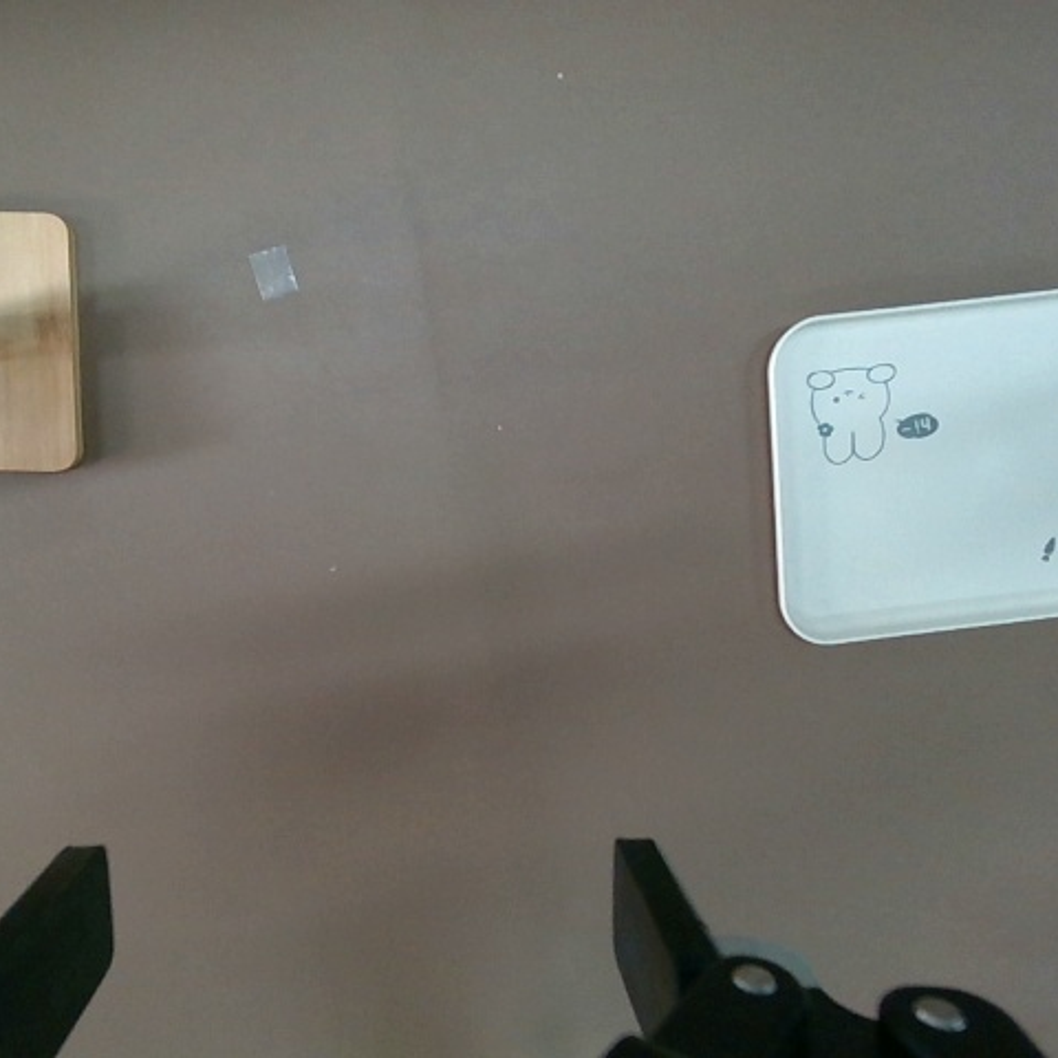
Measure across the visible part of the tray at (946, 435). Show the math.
Actual size: about 21.8 cm
Edges: (934, 306), (969, 623)
Size in pixels = sqrt((969 - 934)^2 + (623 - 306)^2) = 319 px
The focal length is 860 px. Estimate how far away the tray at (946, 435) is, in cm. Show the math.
Depth = focal length * actual size / size in pixels = 860 * 21.8 / 319 = 58.8 cm
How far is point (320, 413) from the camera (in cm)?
55.9
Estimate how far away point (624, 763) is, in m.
0.60
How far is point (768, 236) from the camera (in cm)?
54.7
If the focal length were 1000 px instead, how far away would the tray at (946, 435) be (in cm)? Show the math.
Depth = focal length * actual size / size in pixels = 1000 * 21.8 / 319 = 68.3 cm
